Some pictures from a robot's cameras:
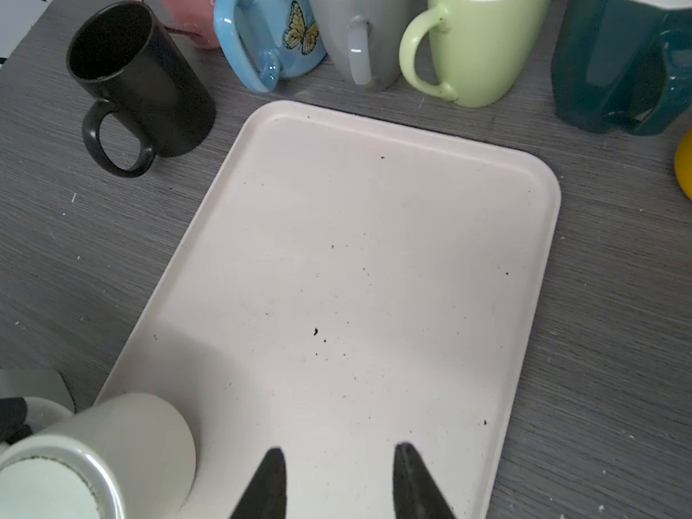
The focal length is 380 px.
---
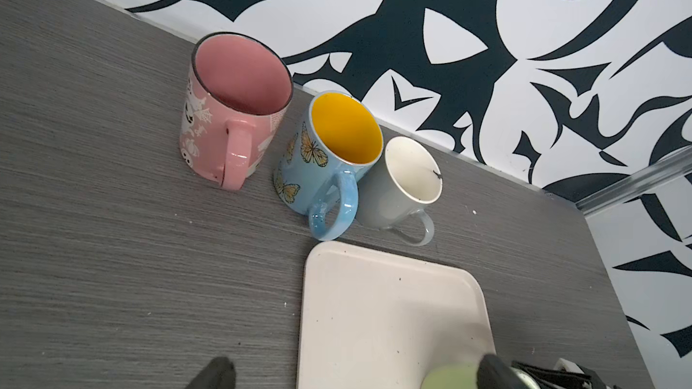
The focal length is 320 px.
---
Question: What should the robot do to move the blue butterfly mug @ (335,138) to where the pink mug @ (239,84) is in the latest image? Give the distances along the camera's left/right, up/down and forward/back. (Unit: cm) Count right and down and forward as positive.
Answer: (-9.6, -4.5, -3.8)

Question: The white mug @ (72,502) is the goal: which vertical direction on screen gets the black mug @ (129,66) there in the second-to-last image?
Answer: down

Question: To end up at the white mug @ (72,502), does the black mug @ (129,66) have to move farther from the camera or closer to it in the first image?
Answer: closer

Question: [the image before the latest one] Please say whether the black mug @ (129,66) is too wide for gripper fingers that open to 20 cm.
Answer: No.

